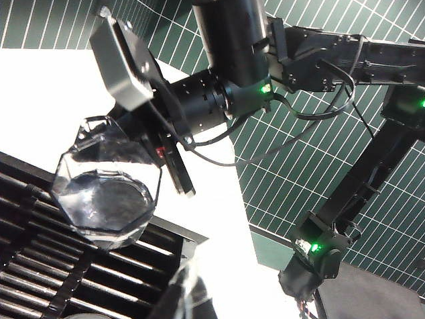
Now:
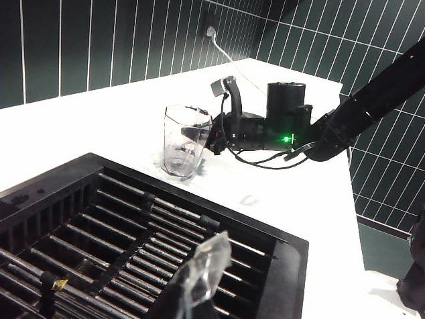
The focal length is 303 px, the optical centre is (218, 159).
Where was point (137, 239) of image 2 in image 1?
[13, 242]
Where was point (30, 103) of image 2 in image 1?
out of view
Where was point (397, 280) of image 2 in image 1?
[278, 272]
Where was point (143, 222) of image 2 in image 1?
[22, 222]
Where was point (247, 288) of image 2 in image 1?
[150, 292]
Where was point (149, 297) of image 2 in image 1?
[33, 312]
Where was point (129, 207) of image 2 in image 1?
[3, 202]
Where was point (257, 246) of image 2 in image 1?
[163, 246]
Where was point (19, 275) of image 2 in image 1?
out of view
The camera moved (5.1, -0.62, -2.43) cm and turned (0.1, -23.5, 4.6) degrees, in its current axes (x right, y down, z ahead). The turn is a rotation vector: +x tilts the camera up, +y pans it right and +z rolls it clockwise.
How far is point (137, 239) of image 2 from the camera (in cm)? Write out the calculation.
In image 1: (13, 242)
Lens distortion: small
With the camera's turn undone = (13, 242) rotated by (-0.1, 23.5, -4.6) degrees = (167, 239)
Shift in x = 167 − 137 = 30 px
Pixels from centre = 167 − 218 = -51 px
Depth = (focal length × move right − pixels from centre × move ahead) / shift = (303 × 5.1 − (-51) × (-2.43)) / 30 = (1545.3 − 123.93) / 30 = 1421.37 / 30 = 47.4 cm
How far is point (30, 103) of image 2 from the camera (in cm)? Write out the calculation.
In image 1: out of view, so can't triangulate
Estimated depth ≈ 53.4 cm
